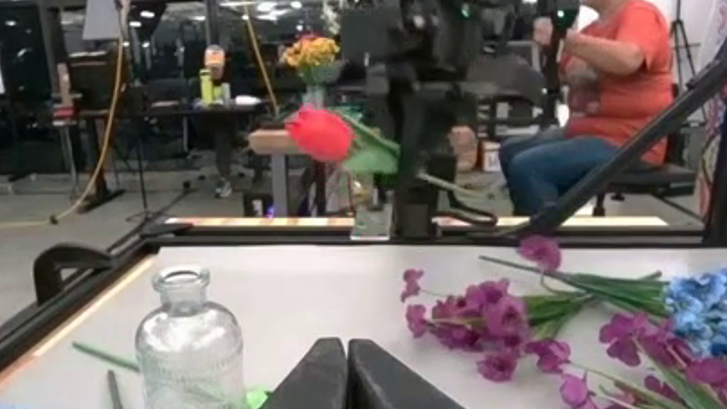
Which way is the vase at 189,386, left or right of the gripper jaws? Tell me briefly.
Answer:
For alignment with the vase at 189,386, the direction of travel is left.
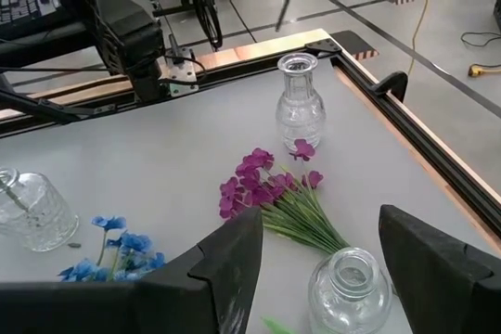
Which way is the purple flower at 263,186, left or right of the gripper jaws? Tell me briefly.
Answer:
For alignment with the purple flower at 263,186, the direction of travel is left.
